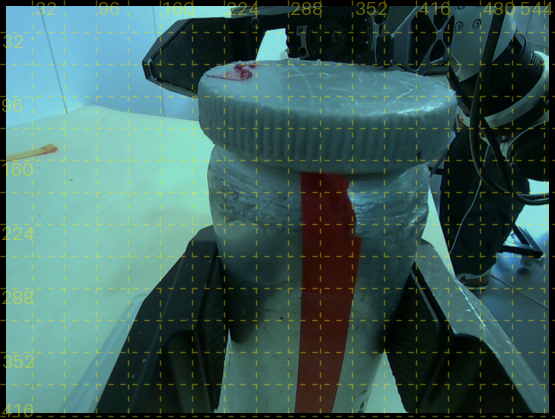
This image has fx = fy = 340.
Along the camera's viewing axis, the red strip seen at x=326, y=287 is 2.4 inches out.
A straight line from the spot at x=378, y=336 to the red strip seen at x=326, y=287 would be 0.9 inches long.
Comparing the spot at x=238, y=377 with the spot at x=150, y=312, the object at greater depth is the spot at x=238, y=377.
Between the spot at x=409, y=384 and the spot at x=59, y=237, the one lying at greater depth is the spot at x=59, y=237.
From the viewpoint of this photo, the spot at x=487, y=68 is 8.4 inches away.
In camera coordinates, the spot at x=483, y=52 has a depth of 8.3 inches.
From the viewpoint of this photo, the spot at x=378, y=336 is 2.8 inches away.
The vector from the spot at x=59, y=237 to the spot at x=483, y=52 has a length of 15.7 inches.
